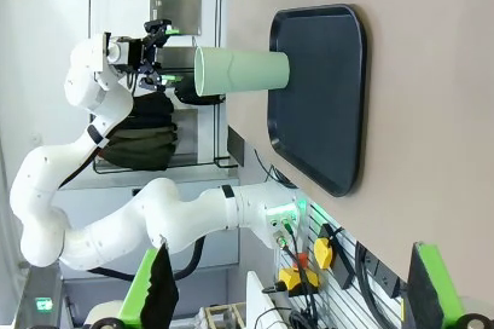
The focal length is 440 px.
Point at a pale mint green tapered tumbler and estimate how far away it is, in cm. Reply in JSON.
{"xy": [222, 69], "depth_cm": 71.4}
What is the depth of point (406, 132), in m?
0.47
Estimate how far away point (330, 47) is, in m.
0.62
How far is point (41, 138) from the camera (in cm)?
405.4
